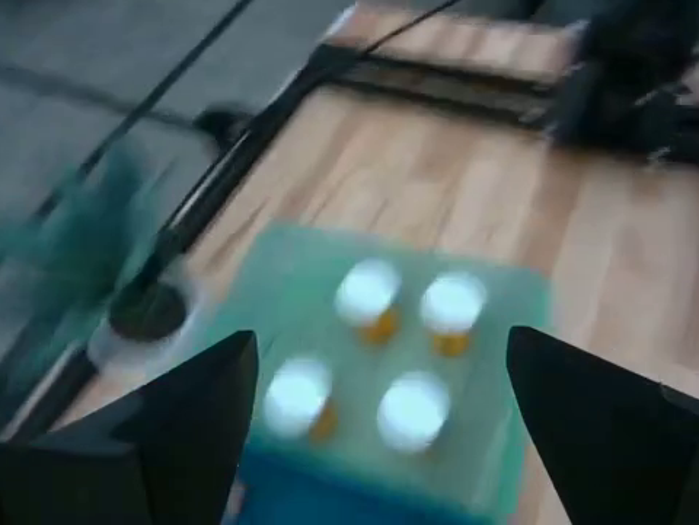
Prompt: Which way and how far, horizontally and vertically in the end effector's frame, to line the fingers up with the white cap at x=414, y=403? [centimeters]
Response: Right: 4.4 cm / down: 14.8 cm

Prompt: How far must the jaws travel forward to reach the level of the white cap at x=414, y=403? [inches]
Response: Roughly 7.2 in

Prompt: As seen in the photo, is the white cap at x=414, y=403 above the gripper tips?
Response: No

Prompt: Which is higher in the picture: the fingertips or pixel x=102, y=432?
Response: The fingertips

